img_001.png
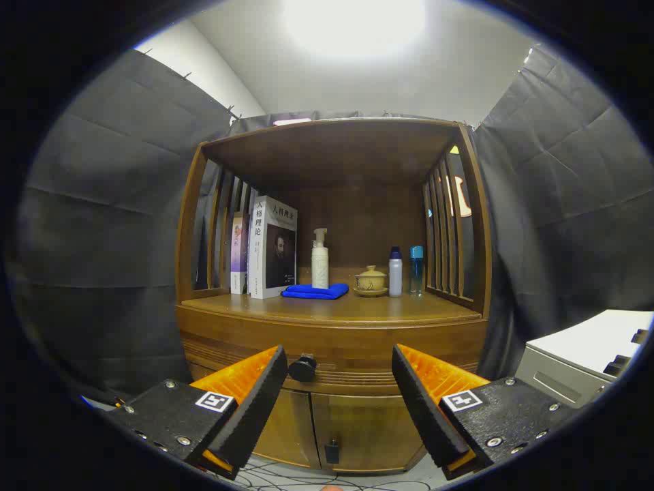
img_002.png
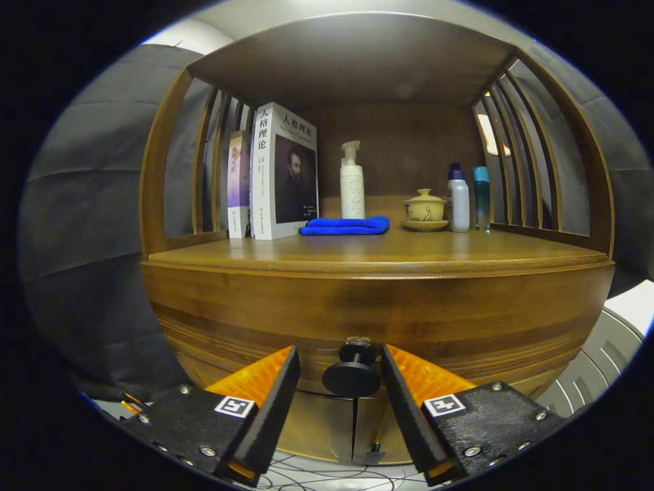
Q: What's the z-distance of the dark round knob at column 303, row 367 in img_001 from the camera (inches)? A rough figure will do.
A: Around 11 inches.
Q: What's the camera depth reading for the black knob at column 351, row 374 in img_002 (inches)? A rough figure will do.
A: The camera is 4 inches from the black knob at column 351, row 374 in img_002.
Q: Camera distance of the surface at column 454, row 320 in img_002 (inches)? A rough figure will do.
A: About 5 inches.
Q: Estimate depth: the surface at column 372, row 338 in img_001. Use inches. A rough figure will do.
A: Estimated at 11 inches.
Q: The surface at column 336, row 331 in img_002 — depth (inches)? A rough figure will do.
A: Roughly 6 inches.
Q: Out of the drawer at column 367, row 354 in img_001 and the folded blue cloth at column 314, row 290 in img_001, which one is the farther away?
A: It's the folded blue cloth.
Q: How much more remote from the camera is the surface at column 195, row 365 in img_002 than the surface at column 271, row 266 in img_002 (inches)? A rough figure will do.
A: It's 2 inches farther away.
